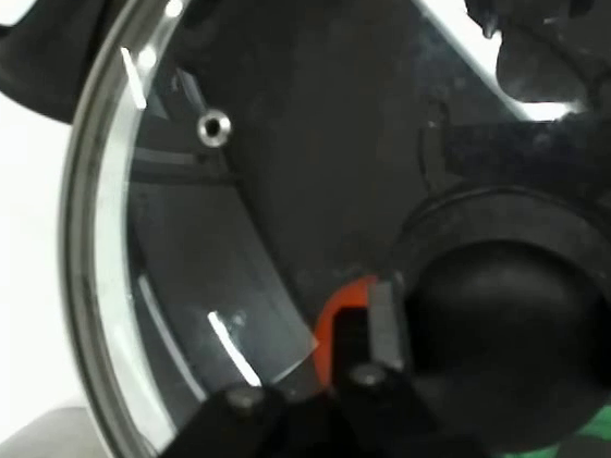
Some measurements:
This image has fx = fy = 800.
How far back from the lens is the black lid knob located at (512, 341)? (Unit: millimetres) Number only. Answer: 161
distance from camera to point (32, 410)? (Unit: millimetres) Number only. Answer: 396
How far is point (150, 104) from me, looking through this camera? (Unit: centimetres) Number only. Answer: 22.3
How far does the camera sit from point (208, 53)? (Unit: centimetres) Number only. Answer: 22.0
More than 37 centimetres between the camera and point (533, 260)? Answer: No
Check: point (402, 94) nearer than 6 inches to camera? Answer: No
